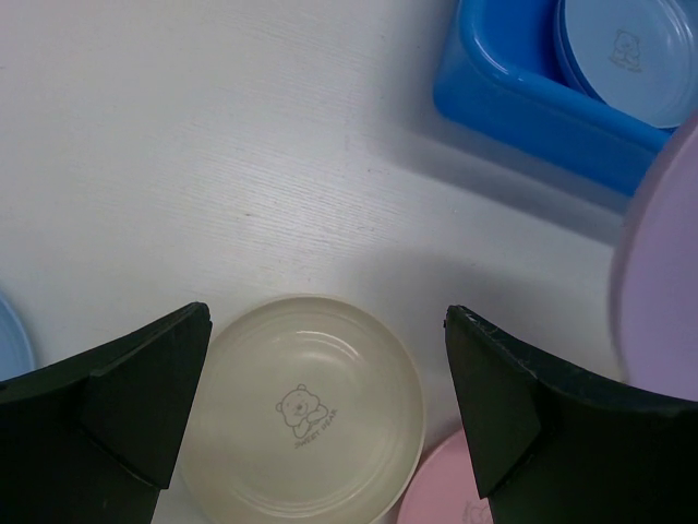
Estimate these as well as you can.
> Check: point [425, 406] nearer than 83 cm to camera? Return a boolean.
true
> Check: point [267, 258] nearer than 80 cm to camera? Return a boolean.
true
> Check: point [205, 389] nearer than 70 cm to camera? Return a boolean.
true
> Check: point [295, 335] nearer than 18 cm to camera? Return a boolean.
false
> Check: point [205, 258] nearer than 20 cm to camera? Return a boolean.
false
